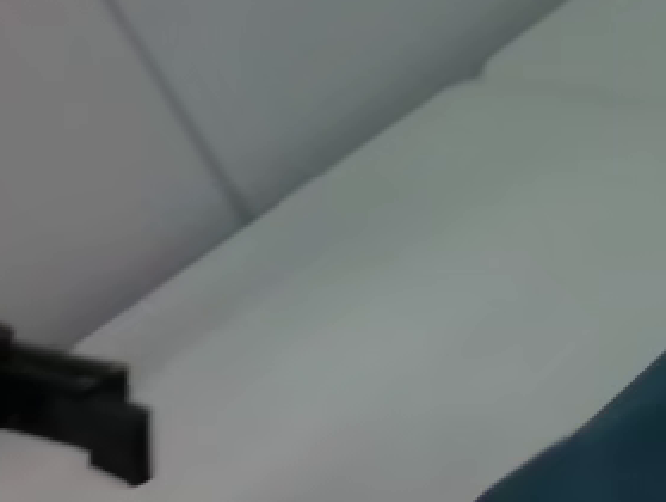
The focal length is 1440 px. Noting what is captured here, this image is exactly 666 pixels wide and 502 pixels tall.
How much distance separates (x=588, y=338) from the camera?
1.935 feet

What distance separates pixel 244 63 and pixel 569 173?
26.5 centimetres

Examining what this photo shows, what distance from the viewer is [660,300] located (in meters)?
0.586

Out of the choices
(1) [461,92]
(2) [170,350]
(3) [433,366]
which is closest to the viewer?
(3) [433,366]

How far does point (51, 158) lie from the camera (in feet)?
2.905

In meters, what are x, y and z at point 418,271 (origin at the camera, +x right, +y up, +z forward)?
(0.043, -0.010, 0.728)

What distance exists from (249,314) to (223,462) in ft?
0.469

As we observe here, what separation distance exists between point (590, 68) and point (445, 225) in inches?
6.20

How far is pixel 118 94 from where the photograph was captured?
0.891 meters

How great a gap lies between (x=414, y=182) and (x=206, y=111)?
0.159m

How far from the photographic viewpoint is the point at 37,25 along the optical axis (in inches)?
33.81

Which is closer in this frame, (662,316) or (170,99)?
(662,316)

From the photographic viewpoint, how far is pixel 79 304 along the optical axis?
915 mm

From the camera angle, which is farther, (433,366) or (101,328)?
(101,328)

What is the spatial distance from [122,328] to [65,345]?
62mm

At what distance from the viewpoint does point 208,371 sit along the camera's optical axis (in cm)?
75.5

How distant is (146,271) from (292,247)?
0.129 meters

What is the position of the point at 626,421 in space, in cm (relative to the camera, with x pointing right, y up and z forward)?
(10.6, -6.2, 52.0)

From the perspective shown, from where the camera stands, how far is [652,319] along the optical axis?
0.576 meters

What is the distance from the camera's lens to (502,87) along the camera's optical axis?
0.893 metres

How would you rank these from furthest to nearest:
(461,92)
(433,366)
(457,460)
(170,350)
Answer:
(461,92), (170,350), (433,366), (457,460)

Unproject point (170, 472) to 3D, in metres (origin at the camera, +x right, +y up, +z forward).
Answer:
(-0.074, -0.101, 0.681)
